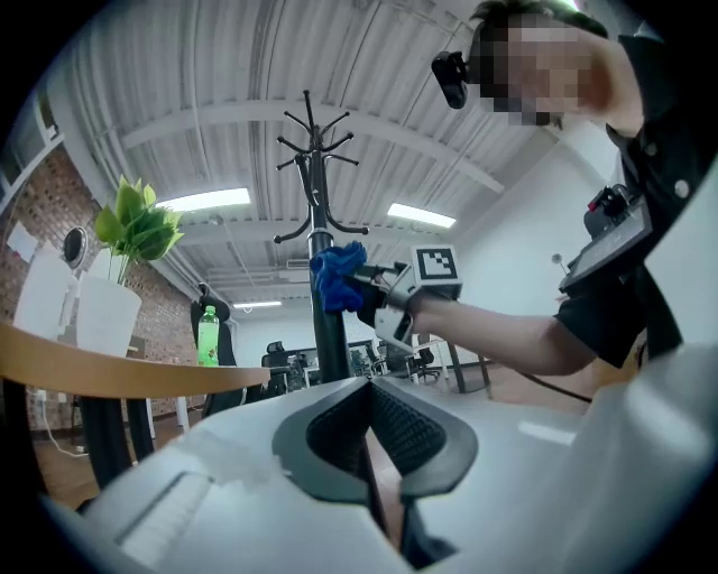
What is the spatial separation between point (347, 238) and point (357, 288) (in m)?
2.716

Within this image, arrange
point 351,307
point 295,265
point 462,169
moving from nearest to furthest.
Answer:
1. point 351,307
2. point 462,169
3. point 295,265

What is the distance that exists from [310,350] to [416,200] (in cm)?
480.7

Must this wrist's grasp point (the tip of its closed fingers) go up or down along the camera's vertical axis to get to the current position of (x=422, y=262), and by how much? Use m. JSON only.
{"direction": "up", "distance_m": 0.094}

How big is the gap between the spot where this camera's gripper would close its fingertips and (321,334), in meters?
0.154

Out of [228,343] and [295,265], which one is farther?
[295,265]

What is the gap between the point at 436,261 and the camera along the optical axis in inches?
8.65

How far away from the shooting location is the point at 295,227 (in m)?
2.487

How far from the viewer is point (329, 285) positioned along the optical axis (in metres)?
0.246

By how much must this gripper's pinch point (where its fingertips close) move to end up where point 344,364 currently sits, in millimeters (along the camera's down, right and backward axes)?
(52, -36, -126)

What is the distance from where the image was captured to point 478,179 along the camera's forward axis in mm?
1897

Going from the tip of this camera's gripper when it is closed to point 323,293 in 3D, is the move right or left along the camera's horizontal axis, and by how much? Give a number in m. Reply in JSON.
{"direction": "left", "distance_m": 0.067}

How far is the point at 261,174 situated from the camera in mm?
1687

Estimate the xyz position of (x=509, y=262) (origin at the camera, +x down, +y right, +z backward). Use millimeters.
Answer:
(-499, 2413, -2298)

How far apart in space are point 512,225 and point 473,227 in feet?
2.467

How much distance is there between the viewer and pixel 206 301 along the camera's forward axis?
74.9cm

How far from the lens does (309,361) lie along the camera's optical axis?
188.35 inches

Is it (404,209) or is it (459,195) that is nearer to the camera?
(404,209)

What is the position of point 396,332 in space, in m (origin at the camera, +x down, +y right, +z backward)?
(0.053, 0.043, -0.221)

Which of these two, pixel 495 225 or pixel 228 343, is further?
pixel 495 225

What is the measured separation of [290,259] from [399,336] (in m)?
3.325

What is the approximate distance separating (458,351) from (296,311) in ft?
14.626

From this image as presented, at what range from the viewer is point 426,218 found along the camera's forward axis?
219.1 centimetres

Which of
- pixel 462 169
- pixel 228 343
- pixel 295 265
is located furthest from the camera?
pixel 295 265

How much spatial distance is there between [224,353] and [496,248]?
147.87 inches

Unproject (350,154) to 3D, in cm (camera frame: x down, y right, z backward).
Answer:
(-170.4, -17.0, -174.0)

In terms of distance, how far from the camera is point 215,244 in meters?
2.446
